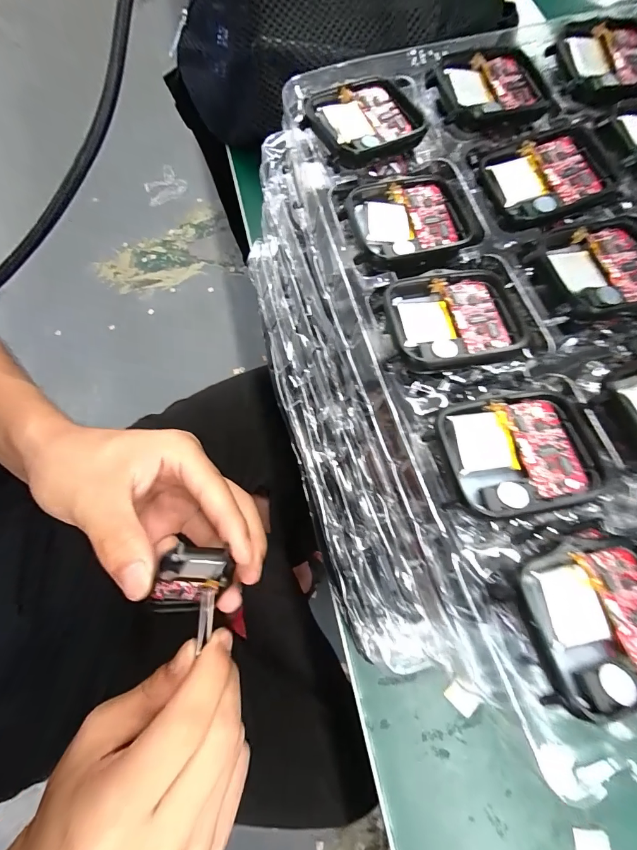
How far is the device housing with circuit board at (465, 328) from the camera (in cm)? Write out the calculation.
Edges: (386, 323), (523, 323)
Physical size ≈ 4.7 cm
Size in the image = 523 − 386 = 137 px
Focal length ≈ 380 px
Distance from the camera = focal length × physical size / size in the image = 380 × 4.7 / 137 = 13.0 cm
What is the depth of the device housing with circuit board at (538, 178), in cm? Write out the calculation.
Edges: (489, 202), (606, 155)
Physical size ≈ 4.9 cm
Size in the image = √((606 − 489)² + (202 − 155)²) = 126 px
Distance from the camera = focal length × physical size / size in the image = 380 × 4.9 / 126 = 14.8 cm
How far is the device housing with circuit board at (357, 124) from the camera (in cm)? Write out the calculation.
Edges: (317, 137), (414, 105)
Physical size ≈ 4.2 cm
Size in the image = √((414 − 317)² + (137 − 105)²) = 102 px
Distance from the camera = focal length × physical size / size in the image = 380 × 4.2 / 102 = 15.6 cm
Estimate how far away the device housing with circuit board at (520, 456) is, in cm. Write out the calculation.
Edges: (450, 471), (590, 442)
Physical size ≈ 4.3 cm
Size in the image = √((590 − 450)² + (471 − 442)²) = 143 px
Distance from the camera = focal length × physical size / size in the image = 380 × 4.3 / 143 = 11.4 cm
